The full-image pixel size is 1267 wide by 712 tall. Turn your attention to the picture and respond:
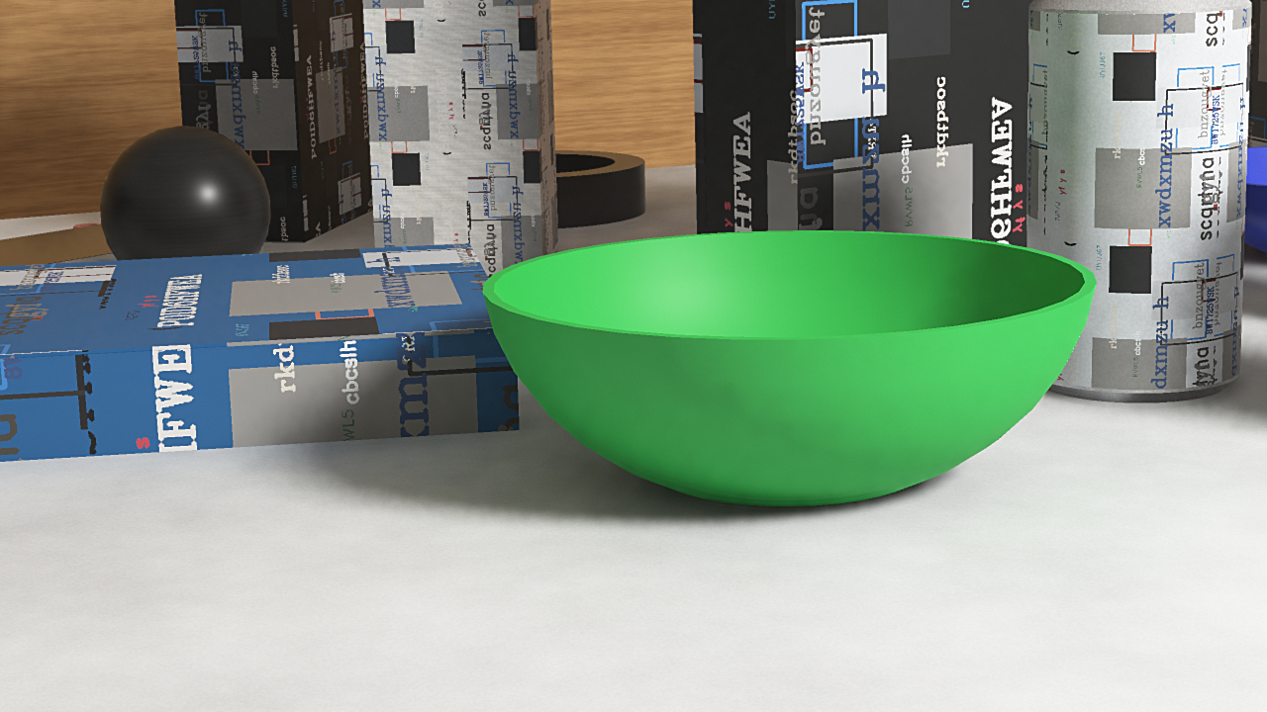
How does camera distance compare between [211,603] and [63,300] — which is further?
[63,300]

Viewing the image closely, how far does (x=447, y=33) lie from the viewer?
91.2cm

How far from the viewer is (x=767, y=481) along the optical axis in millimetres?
566

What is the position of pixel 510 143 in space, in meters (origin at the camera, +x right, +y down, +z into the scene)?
(-0.050, -0.086, 0.920)

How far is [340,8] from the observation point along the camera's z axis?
1.073 metres

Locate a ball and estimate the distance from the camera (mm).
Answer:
[184,198], 876 mm

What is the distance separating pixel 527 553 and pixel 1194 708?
0.176m

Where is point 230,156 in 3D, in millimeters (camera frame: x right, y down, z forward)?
(-157, -78, 891)

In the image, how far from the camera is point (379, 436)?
67.1 cm

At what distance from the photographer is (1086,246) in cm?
68.3

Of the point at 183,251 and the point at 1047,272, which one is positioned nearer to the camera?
the point at 1047,272

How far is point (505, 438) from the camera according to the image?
0.667 metres

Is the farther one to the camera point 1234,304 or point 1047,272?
point 1234,304

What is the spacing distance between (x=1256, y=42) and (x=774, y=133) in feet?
1.280

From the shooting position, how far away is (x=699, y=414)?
1.800 feet

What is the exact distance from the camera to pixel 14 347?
660 mm

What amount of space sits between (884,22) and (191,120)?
0.369 metres

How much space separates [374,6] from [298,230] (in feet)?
0.506
